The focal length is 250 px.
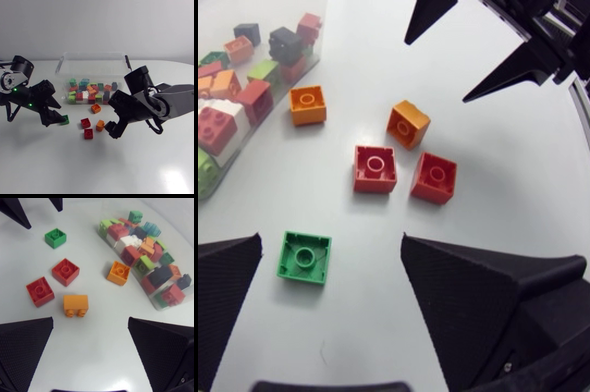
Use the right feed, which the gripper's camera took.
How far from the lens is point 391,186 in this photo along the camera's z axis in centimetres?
19.2

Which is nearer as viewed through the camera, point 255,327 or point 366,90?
point 255,327

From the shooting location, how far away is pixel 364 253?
0.180 meters

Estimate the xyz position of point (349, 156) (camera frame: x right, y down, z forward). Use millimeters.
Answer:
(-38, -35, 212)

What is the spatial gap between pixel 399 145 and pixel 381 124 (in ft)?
0.093

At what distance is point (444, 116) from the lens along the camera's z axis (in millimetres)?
259

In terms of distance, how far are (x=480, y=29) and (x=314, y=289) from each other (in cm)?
54.9

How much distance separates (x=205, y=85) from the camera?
0.352 feet

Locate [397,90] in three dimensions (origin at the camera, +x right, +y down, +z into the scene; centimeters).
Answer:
(0.8, -11.7, 26.2)

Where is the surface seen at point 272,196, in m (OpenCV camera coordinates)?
(-0.096, 0.001, 0.180)

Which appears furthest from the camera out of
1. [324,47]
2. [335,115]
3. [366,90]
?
[324,47]

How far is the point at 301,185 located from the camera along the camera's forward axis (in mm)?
190

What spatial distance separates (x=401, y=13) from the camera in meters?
0.370

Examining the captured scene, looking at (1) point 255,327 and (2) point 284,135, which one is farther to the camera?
(2) point 284,135

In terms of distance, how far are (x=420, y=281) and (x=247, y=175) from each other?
6.65 inches

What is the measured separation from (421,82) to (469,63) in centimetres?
11.6

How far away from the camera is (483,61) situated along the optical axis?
0.343 meters

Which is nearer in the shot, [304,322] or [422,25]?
[304,322]

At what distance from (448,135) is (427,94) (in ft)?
0.202

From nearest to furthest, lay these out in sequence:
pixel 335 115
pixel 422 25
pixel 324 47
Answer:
pixel 422 25 → pixel 335 115 → pixel 324 47

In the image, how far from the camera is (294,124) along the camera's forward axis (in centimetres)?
20.7

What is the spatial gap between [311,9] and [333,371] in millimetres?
312

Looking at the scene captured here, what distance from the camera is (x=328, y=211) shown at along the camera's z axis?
18.7 cm
